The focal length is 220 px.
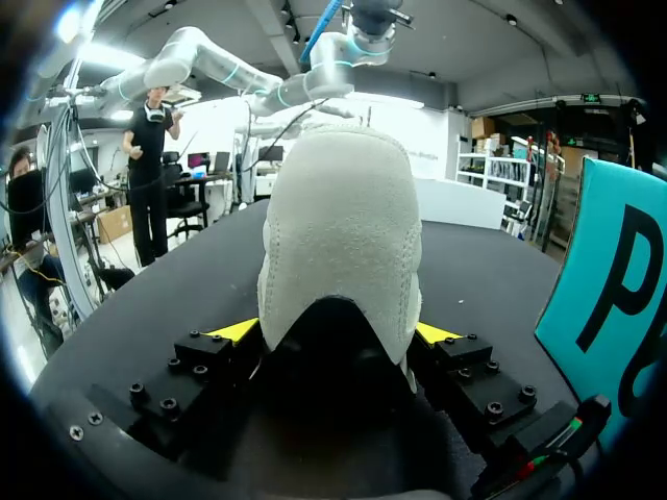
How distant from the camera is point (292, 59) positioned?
9.968ft

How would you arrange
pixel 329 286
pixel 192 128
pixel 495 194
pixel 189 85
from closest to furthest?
1. pixel 329 286
2. pixel 495 194
3. pixel 189 85
4. pixel 192 128

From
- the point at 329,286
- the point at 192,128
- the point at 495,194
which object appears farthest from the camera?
the point at 192,128

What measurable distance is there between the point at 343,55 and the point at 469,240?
0.503 metres

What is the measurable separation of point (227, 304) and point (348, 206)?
142 millimetres

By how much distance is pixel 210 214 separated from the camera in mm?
2325

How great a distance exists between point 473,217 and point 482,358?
1.692ft

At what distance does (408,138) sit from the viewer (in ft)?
14.016

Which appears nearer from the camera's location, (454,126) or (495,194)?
(495,194)

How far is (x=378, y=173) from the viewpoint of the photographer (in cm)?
7.3

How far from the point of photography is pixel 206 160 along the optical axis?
12.184 feet

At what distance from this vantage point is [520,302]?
0.172 meters

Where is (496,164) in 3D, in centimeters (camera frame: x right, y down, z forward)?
(284.7, -144.0, 293.0)

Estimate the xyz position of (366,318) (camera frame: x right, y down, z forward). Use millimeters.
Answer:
(10, 24, 70)

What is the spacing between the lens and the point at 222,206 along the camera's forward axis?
2.314 m

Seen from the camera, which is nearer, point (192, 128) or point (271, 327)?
point (271, 327)

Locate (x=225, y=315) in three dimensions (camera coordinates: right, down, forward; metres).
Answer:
(-0.084, 0.053, 0.149)

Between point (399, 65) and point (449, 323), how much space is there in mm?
5135

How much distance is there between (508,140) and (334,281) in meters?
4.904

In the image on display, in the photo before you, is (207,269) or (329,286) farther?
(207,269)

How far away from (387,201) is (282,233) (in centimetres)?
3.8

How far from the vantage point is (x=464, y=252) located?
0.304 m

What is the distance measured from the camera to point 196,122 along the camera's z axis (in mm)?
3814
